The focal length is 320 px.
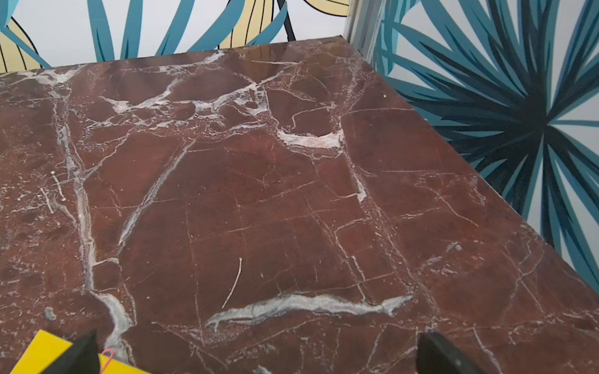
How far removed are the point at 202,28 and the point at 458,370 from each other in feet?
1.419

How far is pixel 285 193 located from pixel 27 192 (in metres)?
0.207

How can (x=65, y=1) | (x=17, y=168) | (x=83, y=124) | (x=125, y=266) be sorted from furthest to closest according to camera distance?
(x=65, y=1) > (x=83, y=124) > (x=17, y=168) > (x=125, y=266)

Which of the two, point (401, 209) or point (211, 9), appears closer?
point (401, 209)

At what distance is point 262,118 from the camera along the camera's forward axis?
326 mm

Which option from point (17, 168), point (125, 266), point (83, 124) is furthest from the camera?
point (83, 124)

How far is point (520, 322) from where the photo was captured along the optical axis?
0.226 meters

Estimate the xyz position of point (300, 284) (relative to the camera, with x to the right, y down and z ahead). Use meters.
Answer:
(-0.001, 0.060, 0.219)

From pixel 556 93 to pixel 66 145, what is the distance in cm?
41.6

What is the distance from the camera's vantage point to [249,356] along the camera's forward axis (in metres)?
0.187

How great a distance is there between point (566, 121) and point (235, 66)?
32.0cm

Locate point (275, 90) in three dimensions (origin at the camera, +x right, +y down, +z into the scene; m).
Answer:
(-0.029, -0.103, 0.362)

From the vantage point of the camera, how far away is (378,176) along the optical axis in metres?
0.293

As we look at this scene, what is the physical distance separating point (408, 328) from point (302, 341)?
6.6cm

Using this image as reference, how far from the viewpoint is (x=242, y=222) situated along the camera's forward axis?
0.796 ft

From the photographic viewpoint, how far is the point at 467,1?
335mm

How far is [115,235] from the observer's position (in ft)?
0.723

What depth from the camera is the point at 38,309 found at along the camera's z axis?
182mm

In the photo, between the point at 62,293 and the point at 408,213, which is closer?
the point at 62,293

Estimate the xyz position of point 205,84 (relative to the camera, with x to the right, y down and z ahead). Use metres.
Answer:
(-0.109, -0.110, 0.354)

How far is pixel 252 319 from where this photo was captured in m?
0.199

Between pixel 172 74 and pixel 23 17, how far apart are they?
17.7cm

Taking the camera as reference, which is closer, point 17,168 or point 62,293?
point 62,293
